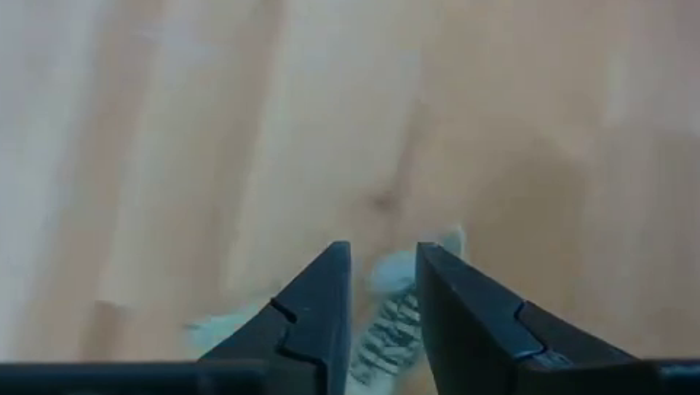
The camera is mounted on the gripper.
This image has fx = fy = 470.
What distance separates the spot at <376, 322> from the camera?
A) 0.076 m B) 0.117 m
B
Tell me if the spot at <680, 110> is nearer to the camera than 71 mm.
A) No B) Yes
A
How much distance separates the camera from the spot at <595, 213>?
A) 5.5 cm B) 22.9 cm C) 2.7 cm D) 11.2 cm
D
